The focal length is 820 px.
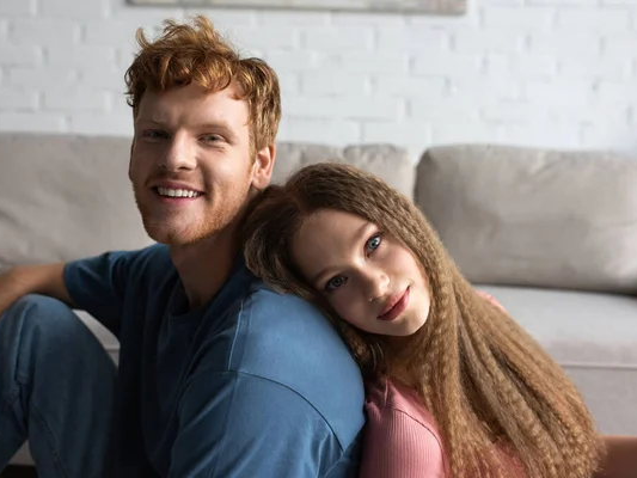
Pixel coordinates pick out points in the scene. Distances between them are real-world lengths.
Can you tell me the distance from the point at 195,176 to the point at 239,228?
0.36ft

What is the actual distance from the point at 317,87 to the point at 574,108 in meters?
0.86

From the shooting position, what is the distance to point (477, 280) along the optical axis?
229 cm

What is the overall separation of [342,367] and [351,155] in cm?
143

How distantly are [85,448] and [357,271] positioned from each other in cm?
51

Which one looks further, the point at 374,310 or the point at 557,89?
the point at 557,89

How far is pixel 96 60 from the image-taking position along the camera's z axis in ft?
8.86

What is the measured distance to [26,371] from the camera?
1.27 metres

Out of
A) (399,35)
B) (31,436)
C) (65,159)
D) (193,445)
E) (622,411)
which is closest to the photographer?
(193,445)

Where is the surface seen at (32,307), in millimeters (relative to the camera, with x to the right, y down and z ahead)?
(-465, 112, 1324)

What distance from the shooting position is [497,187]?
230 centimetres

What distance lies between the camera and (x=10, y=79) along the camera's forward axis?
271 centimetres

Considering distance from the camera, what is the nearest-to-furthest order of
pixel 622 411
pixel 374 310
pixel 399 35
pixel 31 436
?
pixel 374 310, pixel 31 436, pixel 622 411, pixel 399 35

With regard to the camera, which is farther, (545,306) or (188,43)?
(545,306)

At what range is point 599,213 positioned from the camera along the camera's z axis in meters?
2.26

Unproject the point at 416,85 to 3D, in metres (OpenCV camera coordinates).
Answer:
(0.32, -0.51, 2.71)

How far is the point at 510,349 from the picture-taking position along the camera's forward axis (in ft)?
3.74

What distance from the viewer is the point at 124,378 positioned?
1.33 meters

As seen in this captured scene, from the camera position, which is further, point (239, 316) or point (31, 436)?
point (31, 436)

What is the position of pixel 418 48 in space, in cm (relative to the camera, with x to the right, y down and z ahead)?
(33, -63, 270)

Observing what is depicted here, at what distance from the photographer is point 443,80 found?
2.71 m

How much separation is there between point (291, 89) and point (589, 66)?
989mm

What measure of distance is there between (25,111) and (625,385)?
2041 mm
